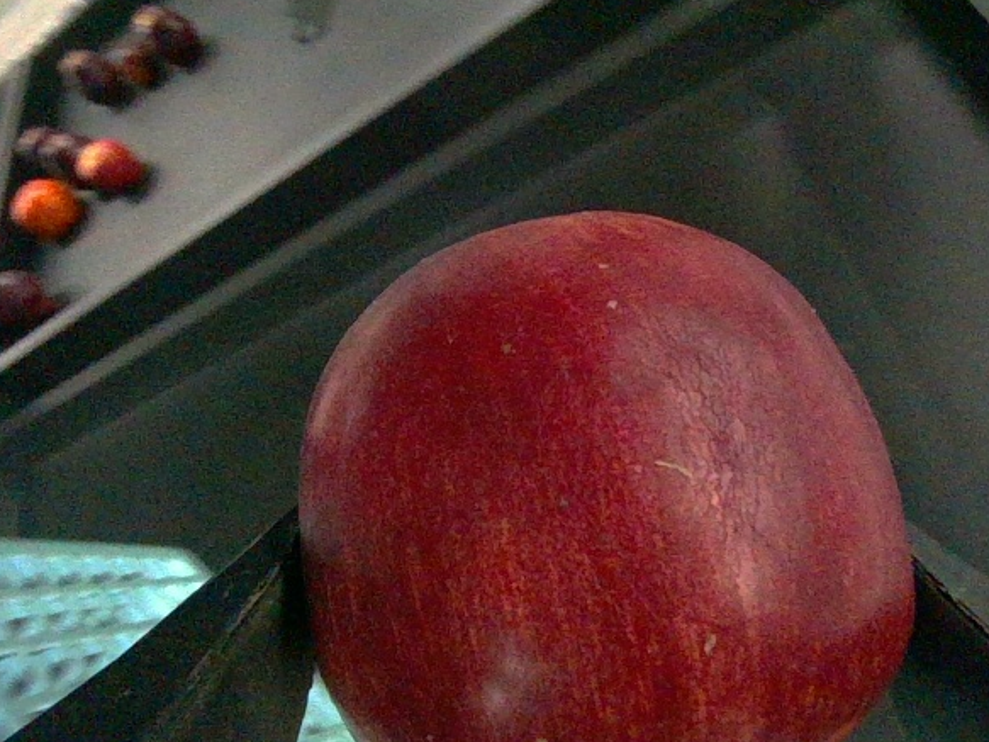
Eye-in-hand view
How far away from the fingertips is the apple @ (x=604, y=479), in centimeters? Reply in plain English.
The distance from the fingertips to the apple @ (x=604, y=479) is 4 centimeters.

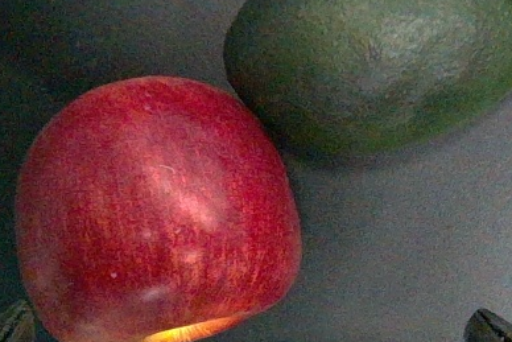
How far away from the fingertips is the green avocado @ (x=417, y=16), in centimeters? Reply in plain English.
The distance from the fingertips to the green avocado @ (x=417, y=16) is 8 centimeters.

